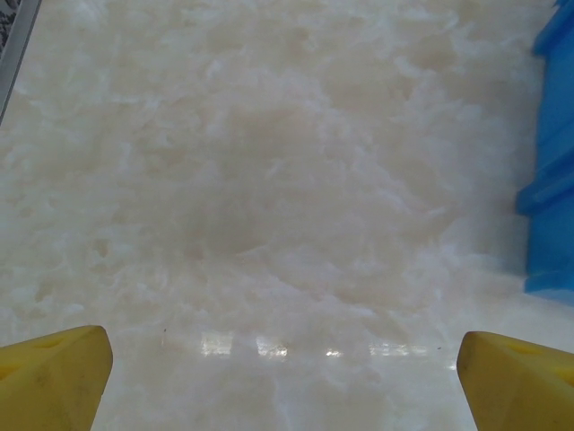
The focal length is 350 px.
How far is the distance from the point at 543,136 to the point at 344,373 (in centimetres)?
21.5

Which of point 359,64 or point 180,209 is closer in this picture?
point 180,209

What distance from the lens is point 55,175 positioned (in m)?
0.271

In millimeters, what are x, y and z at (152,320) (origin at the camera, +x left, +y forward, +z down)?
(86, 233, 67)

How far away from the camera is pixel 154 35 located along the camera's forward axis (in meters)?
0.307

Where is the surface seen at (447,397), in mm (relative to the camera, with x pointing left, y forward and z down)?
(-100, 209, 107)

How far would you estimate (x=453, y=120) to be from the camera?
0.265 metres

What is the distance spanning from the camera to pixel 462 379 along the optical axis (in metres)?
0.094

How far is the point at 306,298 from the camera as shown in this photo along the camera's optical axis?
232 mm

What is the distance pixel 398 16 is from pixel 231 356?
300mm

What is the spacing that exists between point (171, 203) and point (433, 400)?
0.704 ft

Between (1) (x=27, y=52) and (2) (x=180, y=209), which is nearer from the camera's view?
(2) (x=180, y=209)

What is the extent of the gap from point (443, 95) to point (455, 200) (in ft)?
0.285

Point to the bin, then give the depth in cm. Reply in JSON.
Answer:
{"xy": [554, 162], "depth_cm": 20.0}

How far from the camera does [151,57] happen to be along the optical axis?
300mm

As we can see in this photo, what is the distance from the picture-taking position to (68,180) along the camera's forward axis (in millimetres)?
268

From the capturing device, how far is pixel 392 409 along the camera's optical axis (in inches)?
8.23

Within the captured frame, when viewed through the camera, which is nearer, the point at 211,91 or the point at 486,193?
the point at 486,193
